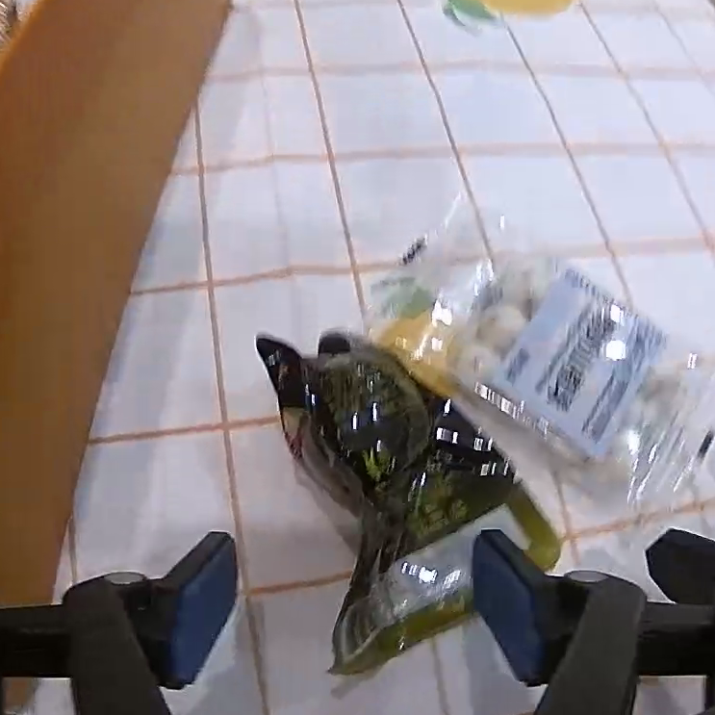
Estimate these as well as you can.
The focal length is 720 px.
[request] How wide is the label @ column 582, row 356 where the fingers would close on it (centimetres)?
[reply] Around 3.9 centimetres
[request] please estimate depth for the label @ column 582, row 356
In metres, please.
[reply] Around 0.208 metres
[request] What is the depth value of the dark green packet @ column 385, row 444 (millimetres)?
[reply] Around 175 millimetres
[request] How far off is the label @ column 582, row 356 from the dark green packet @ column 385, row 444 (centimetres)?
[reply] Around 7.3 centimetres
